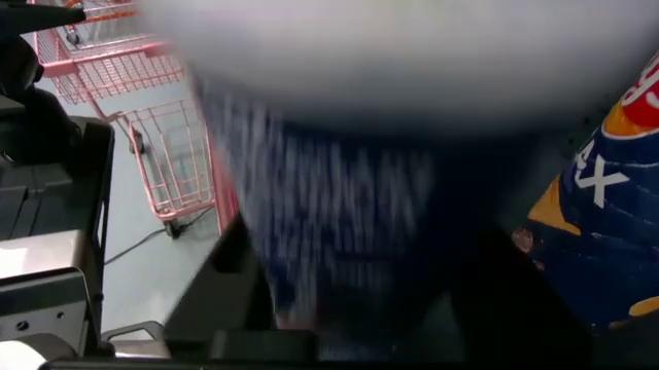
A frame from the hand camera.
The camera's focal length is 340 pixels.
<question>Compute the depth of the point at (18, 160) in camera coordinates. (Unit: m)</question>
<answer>It's 0.456 m away.</answer>
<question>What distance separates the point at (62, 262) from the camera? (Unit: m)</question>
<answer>Maybe 0.385 m.</answer>
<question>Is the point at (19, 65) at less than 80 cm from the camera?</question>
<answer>yes</answer>
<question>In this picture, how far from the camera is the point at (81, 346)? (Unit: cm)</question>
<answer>About 35.7 cm.</answer>
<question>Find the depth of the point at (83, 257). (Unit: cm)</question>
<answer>40.0 cm.</answer>
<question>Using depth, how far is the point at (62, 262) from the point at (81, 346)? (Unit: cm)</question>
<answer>~9.8 cm</answer>
